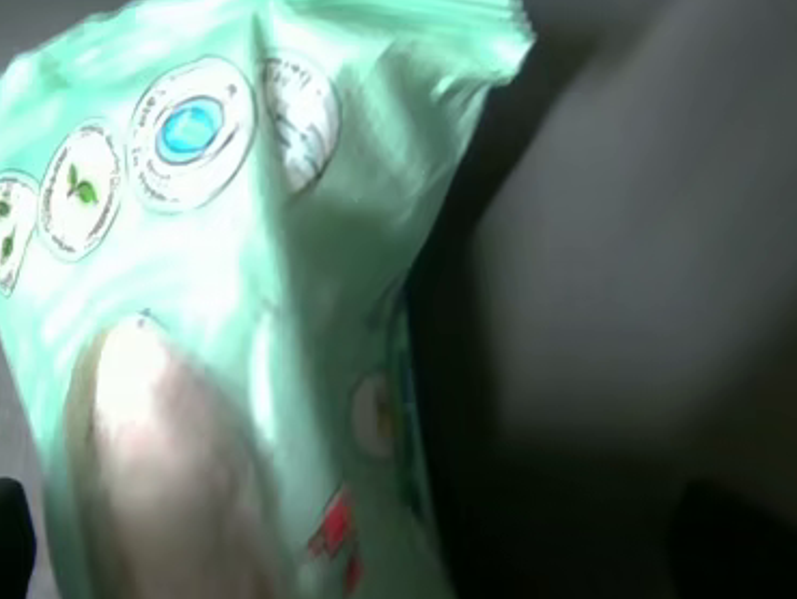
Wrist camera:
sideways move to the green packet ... 1.6 cm to the left
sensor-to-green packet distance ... 8.4 cm
